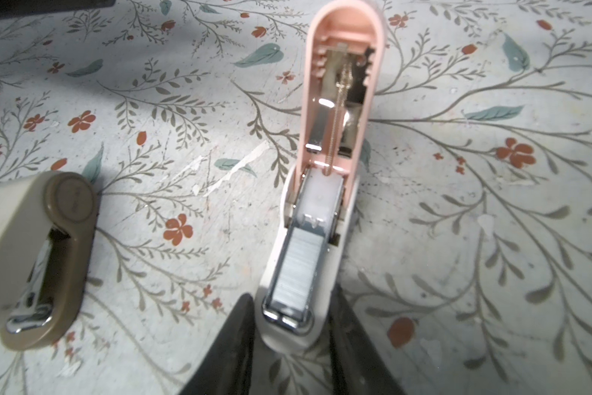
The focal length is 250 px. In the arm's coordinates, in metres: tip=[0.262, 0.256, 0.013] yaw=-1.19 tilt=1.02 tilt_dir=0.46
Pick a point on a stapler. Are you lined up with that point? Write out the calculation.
Stapler: at (22, 239)
Spot straight below the gripper: (289, 308)
Gap right in the image ≈ -0.098 m
Gap up in the image ≈ 0.021 m
Image right, in the arm's axes = (cos(yaw), sin(yaw)) = (cos(-1.19), sin(-1.19)) = (0.372, -0.928)
Image up, in the arm's axes = (-sin(yaw), cos(yaw)) = (0.928, 0.372)
Move = gap right × image right + gap up × image up = -0.098 × (0.372, -0.928) + 0.021 × (0.928, 0.372) = (-0.017, 0.099) m
Target = tip + move = (0.262, 0.256) + (-0.017, 0.099) = (0.245, 0.355) m
Distance to move = √((-0.017)² + 0.099²) = 0.100 m
Lined up (within 0.02 m)? 0.100 ≥ 0.02, so no
